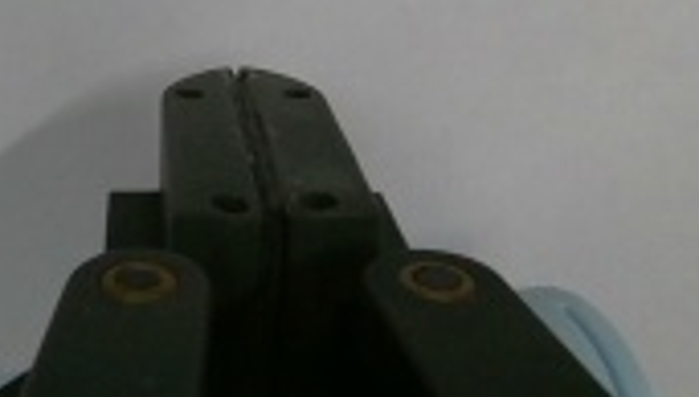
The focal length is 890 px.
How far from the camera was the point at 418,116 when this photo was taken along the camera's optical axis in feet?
0.409

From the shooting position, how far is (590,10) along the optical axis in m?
0.133

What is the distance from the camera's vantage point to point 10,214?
0.108 meters

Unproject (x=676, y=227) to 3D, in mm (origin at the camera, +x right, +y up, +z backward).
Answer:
(45, -4, -135)

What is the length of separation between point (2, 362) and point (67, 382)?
2.17 inches

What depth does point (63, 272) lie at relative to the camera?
11.1 cm

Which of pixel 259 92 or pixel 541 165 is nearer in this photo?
pixel 259 92

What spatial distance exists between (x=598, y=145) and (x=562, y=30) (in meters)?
0.017

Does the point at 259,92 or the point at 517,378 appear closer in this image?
the point at 517,378

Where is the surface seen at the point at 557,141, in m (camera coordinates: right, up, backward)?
(0.028, 0.008, -0.131)

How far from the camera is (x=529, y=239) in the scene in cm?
12.9

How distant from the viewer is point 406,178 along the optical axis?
124mm

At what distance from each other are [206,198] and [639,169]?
7.7 cm

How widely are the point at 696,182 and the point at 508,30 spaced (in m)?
0.034

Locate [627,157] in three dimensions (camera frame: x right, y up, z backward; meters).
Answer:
(0.038, 0.006, -0.133)

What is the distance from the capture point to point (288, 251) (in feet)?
0.254

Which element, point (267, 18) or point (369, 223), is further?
point (267, 18)

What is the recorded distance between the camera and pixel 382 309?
7.1 cm

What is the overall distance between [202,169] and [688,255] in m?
0.081

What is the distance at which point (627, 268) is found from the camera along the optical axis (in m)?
0.133

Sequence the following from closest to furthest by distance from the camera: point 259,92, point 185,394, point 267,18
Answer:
point 185,394, point 259,92, point 267,18

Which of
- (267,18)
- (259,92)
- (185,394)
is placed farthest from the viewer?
(267,18)

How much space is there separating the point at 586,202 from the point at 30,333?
7.8cm
